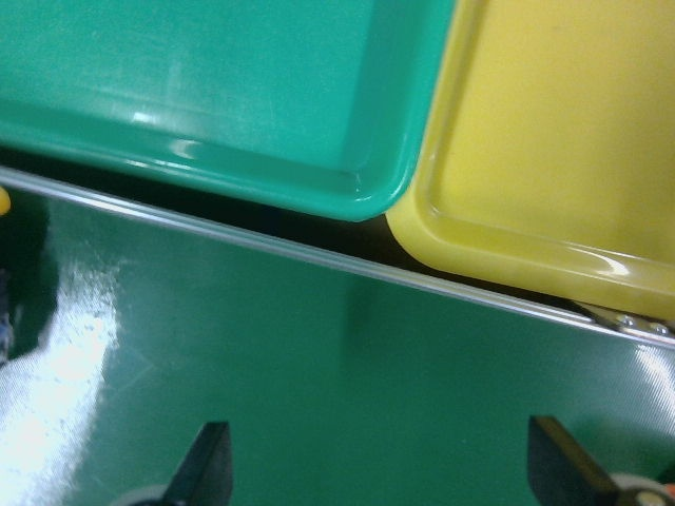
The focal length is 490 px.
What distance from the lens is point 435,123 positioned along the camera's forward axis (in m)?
0.23

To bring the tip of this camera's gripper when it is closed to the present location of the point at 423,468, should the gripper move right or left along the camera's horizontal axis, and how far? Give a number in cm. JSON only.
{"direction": "right", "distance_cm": 2.3}

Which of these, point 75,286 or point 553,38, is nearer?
point 75,286

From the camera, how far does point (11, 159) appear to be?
234mm

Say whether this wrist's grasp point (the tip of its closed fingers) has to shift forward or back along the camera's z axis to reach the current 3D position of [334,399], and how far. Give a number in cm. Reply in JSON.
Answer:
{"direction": "forward", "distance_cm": 3.7}

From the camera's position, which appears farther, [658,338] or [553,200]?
[553,200]

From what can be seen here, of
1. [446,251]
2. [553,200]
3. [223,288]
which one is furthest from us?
[553,200]

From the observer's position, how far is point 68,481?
0.21 metres

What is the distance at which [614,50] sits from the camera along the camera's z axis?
0.24 m

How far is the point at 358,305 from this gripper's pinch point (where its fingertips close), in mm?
48

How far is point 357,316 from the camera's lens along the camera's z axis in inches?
7.53

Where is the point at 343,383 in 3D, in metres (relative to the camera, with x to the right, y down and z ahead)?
(0.001, 0.052, 0.196)

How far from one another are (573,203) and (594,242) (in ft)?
0.08

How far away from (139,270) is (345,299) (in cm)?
8.1

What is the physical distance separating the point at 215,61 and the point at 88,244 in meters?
0.11

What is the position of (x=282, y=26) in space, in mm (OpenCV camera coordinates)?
(-27, -108, 234)

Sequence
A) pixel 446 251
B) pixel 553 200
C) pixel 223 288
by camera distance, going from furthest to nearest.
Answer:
1. pixel 553 200
2. pixel 446 251
3. pixel 223 288

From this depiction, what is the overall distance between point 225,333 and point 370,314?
0.190ft

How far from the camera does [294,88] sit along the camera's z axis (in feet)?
0.78

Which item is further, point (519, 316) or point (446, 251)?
point (446, 251)

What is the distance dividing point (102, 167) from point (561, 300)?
222mm

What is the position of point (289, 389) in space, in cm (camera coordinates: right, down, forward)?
(-2.0, 5.5, 19.7)

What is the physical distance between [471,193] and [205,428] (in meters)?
0.17

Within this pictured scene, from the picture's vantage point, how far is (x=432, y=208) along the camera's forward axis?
0.25 meters

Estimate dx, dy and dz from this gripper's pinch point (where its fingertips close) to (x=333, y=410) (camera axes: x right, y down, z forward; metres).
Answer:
(-0.014, 0.006, 0.038)

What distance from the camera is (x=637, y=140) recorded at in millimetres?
245

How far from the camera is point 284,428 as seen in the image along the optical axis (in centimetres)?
19.9
